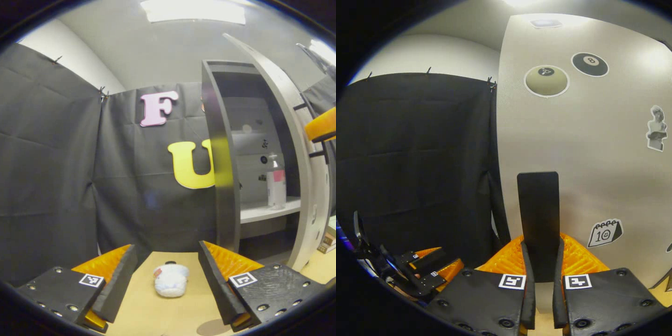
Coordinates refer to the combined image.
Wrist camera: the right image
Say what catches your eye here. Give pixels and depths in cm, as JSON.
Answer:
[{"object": "door handle", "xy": [538, 210], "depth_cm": 10.5}]

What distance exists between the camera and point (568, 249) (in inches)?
3.67

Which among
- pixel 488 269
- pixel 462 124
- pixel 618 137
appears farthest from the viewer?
pixel 462 124

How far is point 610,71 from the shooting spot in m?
0.111

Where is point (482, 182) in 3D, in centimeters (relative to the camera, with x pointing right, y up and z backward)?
(-8.0, -5.7, -53.6)

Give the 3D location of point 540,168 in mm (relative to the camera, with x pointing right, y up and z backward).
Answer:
(34, 0, -138)

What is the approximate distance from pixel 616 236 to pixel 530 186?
13.3cm

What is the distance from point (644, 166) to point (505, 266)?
17.4 centimetres

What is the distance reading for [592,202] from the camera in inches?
5.00

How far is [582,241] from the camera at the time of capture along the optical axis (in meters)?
0.130

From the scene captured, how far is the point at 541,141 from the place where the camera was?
0.138m

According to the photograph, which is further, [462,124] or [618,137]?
[462,124]

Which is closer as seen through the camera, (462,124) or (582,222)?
(582,222)

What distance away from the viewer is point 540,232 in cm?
10.5

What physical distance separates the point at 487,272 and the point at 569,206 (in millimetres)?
104

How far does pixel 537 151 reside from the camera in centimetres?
13.9

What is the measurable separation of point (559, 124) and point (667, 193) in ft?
0.550

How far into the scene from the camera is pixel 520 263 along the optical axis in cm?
8.5
